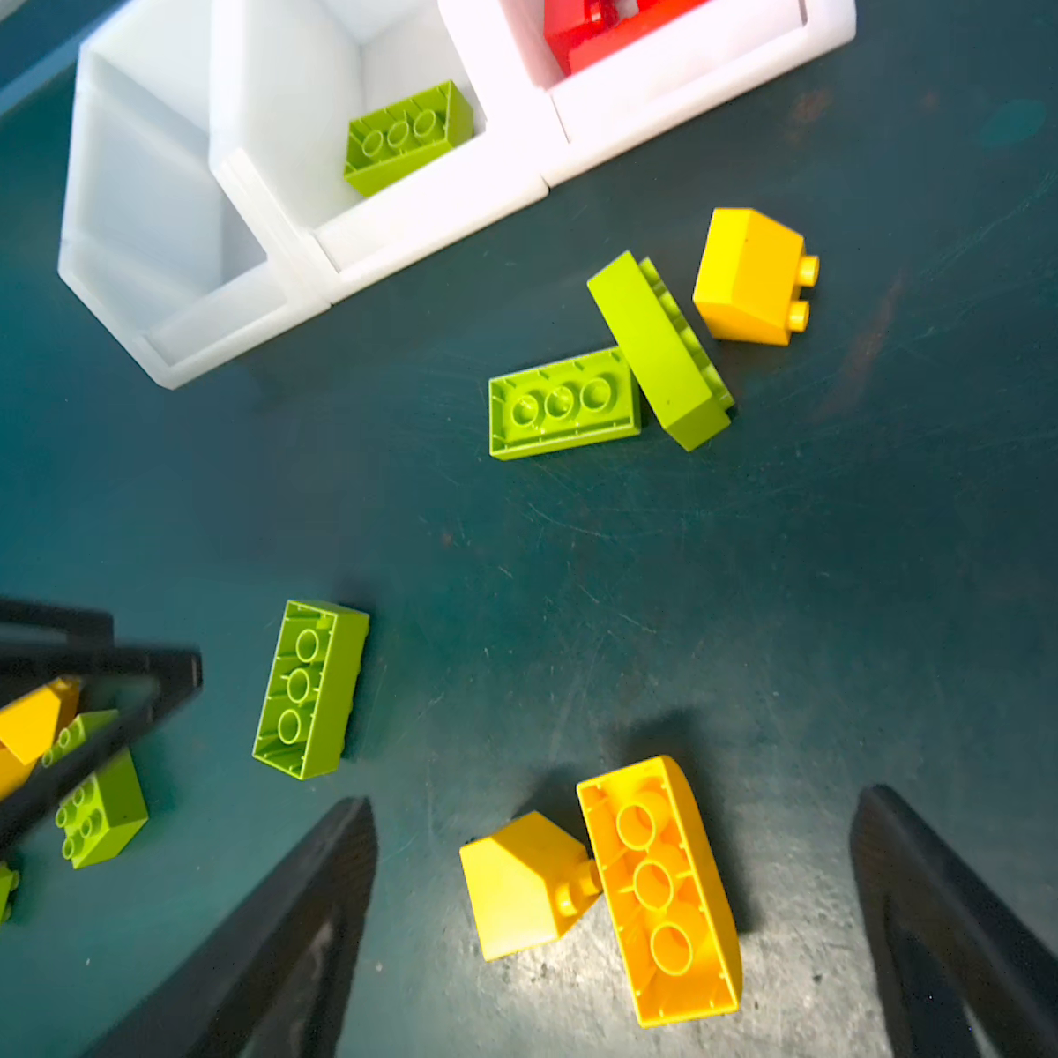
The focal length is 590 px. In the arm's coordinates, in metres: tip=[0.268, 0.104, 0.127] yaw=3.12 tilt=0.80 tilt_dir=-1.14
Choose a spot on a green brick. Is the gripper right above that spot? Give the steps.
Green brick: pixel (319, 648)
Spot straight below the gripper: (745, 752)
Offset right in the image: about -0.177 m
Offset up in the image: about 0.032 m
Image right, in the arm's axes = (cos(yaw), sin(yaw)) = (cos(3.12), sin(3.12)) = (-1.000, 0.022)
Image up, in the arm's axes = (-sin(yaw), cos(yaw)) = (-0.022, -1.000)
Move = offset right * image right + offset up * image up = -0.177 * (-1.000, 0.022) + 0.032 * (-0.022, -1.000) = (0.176, -0.036) m
New position = tip + move = (0.268, 0.104) + (0.176, -0.036) = (0.444, 0.068) m
Distance to move = sqrt(0.176^2 + (-0.036)^2) = 0.180 m
Lined up (within 0.02 m)? 0.180 >= 0.02, so no
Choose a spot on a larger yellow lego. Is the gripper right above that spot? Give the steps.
Larger yellow lego: pixel (755, 270)
Spot straight below the gripper: (745, 752)
Offset right in the image: about 0.016 m
Offset up in the image: about 0.148 m
Image right, in the arm's axes = (cos(yaw), sin(yaw)) = (cos(3.12), sin(3.12)) = (-1.000, 0.022)
Image up, in the arm's axes = (-sin(yaw), cos(yaw)) = (-0.022, -1.000)
Move = offset right * image right + offset up * image up = 0.016 * (-1.000, 0.022) + 0.148 * (-0.022, -1.000) = (-0.019, -0.148) m
New position = tip + move = (0.268, 0.104) + (-0.019, -0.148) = (0.249, -0.044) m
Distance to move = sqrt((-0.019)^2 + (-0.148)^2) = 0.149 m
Lined up (within 0.02 m)? 0.149 >= 0.02, so no
